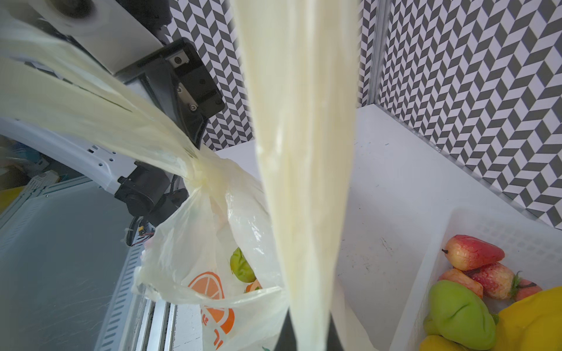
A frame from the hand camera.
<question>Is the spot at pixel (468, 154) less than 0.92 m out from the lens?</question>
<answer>yes</answer>
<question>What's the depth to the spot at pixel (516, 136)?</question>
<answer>40.0 cm</answer>
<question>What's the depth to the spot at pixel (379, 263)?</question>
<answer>37.9 cm</answer>
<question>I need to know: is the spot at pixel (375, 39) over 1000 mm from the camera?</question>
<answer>no</answer>
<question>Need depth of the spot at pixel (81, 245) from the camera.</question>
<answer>48.9 cm</answer>
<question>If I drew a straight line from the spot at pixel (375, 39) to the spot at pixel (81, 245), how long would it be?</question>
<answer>103.7 cm</answer>
